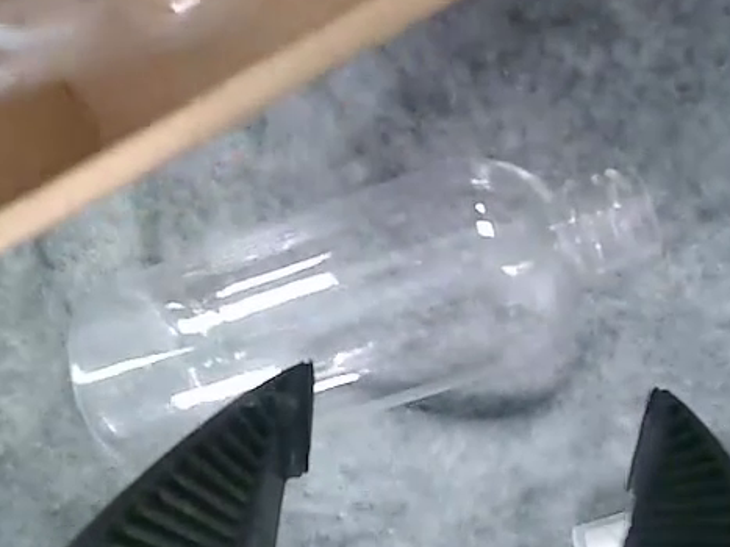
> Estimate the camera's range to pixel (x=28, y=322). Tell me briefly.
Estimated at 6.7 inches.
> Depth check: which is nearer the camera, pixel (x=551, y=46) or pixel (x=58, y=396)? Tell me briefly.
Looks like pixel (x=551, y=46).
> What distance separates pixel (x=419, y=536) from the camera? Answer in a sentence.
It's roughly 7.1 inches from the lens.
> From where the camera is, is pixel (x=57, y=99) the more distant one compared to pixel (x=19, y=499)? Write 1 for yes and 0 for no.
0
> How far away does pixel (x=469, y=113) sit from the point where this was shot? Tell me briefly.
5.6 inches or so.
